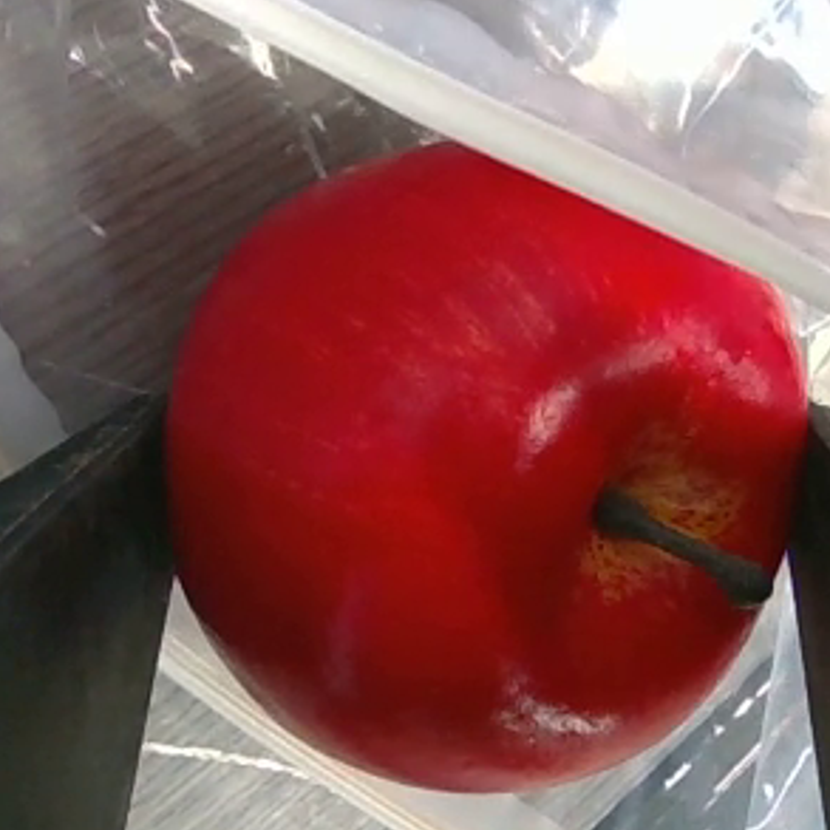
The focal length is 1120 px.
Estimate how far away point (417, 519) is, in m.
0.104
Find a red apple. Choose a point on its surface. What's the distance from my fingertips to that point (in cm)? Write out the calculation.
Where the fingertips would meet: at (473, 426), depth ≈ 14.9 cm
Red apple: at (485, 423), depth ≈ 10.4 cm
Forward = object depth - fingertip depth = 10.4 - 14.9 = -4.5 cm
Right of the fingertips ≈ 0.2 cm
Down from the fingertips ≈ -0.5 cm
Total distance = sqrt(forward^2 + right^2 + down^2) = sqrt((-4.5)^2 + 0.2^2 + (-0.5)^2) = 4.5 cm
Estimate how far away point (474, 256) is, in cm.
10.9
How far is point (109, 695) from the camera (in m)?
0.120
